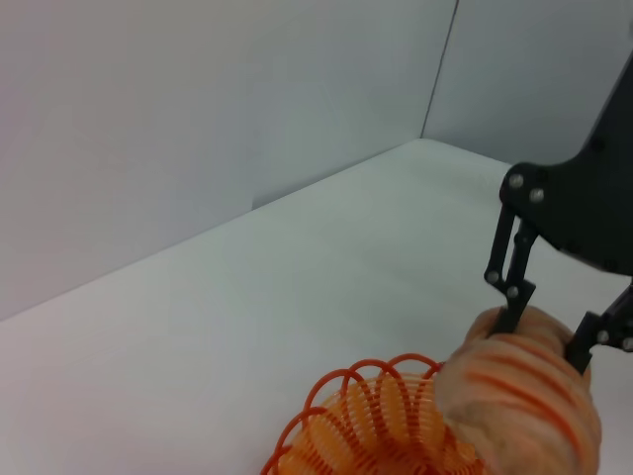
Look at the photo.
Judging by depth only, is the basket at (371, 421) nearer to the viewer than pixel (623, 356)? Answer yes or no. yes
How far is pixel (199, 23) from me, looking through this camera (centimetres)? About 44.5 cm.
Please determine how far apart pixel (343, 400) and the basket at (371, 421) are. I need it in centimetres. I'd say 2.3 cm.
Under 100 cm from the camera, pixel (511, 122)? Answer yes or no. yes
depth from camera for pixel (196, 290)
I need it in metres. About 0.466 m from the camera.
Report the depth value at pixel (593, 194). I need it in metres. That's 0.204 m.
